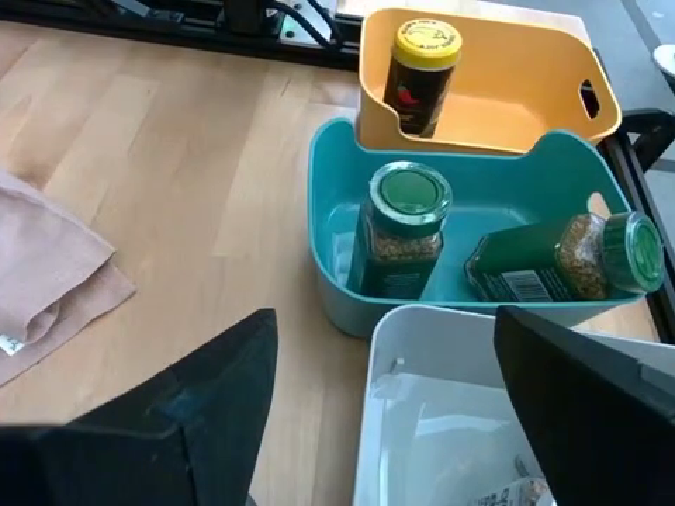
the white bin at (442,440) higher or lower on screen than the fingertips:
lower
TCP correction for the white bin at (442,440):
0.050m to the right, 0.149m down
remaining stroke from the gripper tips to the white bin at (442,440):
0.121m
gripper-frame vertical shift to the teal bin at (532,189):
0.027m down
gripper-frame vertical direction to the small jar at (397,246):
down
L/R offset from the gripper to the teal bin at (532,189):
0.145m to the right
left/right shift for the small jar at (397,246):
0.019m to the right
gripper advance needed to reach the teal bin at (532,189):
0.269m
